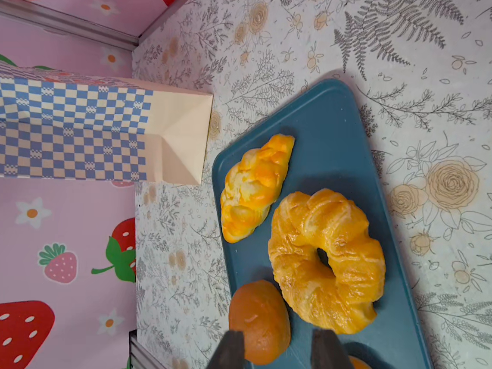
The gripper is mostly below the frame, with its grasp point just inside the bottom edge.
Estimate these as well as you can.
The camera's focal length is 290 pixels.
Looking down the gripper's axis, the fingertips are behind the paper bag at [70, 126] by 32.3 cm.
The side of the gripper that the paper bag at [70, 126] is on is the left.
The distance separating the dark blue tray at [331, 161] from the fingertips is 25.5 cm.
